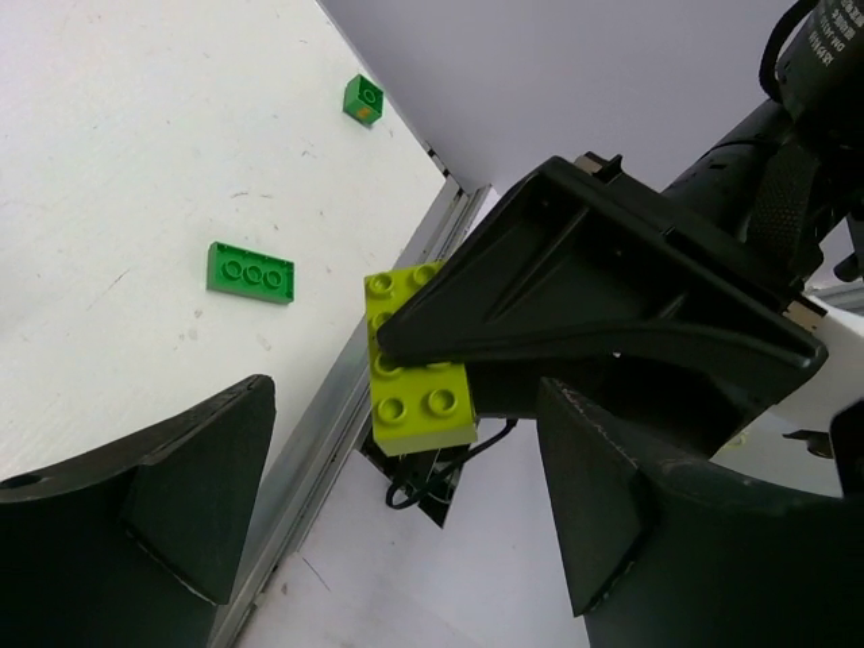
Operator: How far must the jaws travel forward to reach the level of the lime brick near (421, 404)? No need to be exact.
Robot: 6 mm
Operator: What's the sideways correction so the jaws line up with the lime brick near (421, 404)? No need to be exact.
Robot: Right: 5 mm
